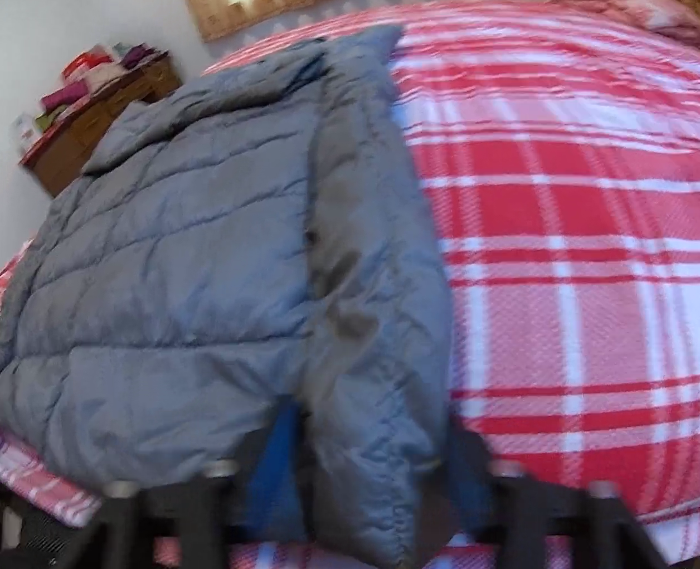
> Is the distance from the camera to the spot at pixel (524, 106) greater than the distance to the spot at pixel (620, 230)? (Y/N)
Y
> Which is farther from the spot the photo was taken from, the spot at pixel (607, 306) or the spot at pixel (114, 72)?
the spot at pixel (114, 72)
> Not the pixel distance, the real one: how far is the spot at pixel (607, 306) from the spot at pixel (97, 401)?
23.6 cm
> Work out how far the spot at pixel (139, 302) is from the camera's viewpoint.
14.6 cm
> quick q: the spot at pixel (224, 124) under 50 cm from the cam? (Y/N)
Y
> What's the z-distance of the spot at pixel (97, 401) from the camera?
12.7 cm
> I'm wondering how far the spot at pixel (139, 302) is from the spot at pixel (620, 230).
23.6 cm
